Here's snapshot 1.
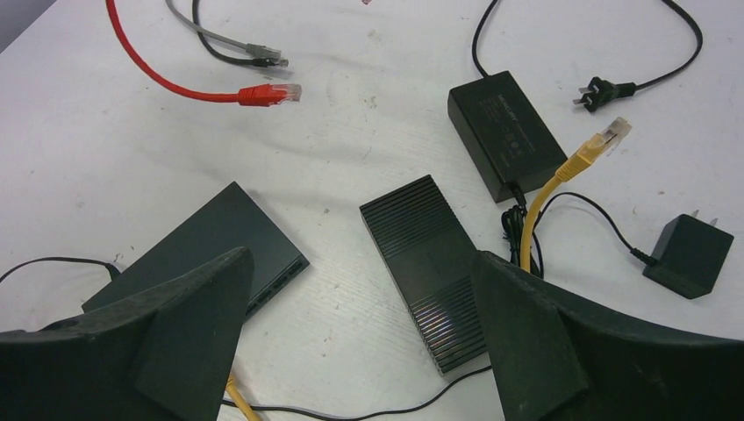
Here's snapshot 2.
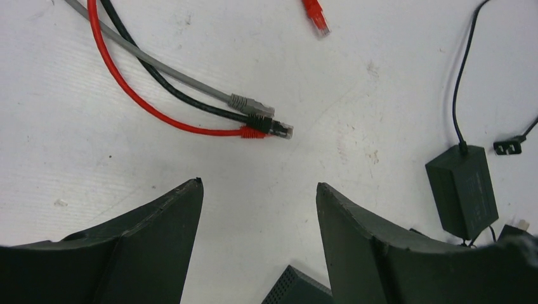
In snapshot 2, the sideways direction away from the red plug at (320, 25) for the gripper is left.
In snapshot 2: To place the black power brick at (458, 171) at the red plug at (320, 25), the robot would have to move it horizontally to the left in the image.
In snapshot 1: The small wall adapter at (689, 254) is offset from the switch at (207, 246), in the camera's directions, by 35.8 cm to the right, 0.1 cm down and 5.0 cm back.
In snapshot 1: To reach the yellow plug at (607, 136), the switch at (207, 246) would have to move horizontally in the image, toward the right.
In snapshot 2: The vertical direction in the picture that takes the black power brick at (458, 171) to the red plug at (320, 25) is up.
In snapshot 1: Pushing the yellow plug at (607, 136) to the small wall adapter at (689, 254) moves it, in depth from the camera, farther
